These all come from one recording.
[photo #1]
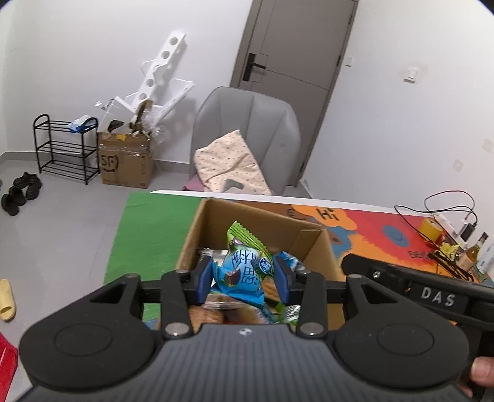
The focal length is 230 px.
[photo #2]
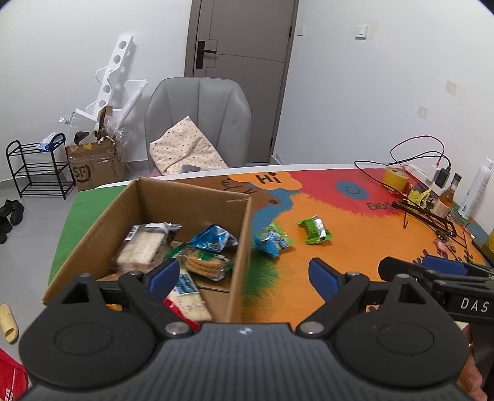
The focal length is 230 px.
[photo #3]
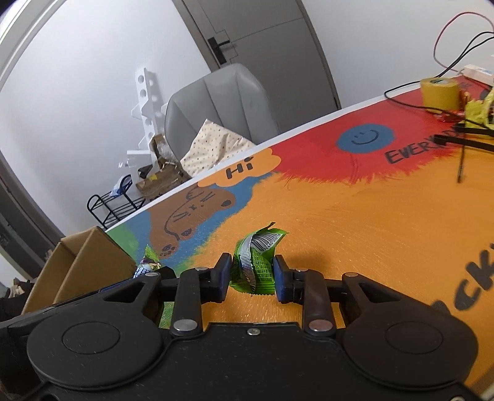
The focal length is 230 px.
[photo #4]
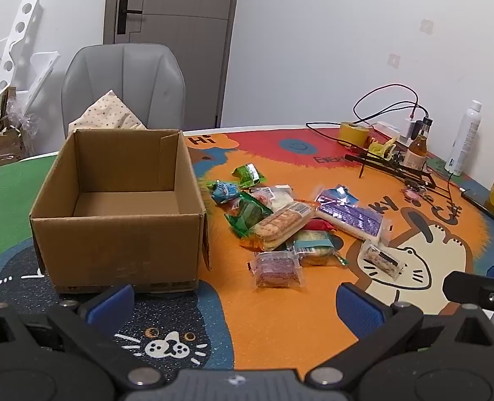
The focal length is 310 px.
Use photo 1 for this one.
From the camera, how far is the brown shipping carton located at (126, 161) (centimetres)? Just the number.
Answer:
148.3
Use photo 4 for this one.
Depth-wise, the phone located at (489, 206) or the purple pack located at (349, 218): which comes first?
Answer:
purple pack
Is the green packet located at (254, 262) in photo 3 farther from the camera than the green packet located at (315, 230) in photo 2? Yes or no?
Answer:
No
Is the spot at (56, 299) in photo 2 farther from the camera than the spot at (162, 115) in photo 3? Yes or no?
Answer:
No
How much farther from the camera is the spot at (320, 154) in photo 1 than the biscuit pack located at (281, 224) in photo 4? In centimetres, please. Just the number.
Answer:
156.6
